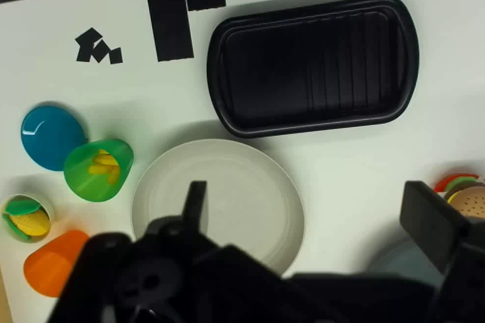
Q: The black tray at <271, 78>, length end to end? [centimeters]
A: 26.1
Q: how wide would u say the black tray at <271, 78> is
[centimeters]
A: 15.5
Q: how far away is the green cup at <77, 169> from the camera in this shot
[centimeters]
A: 46.4
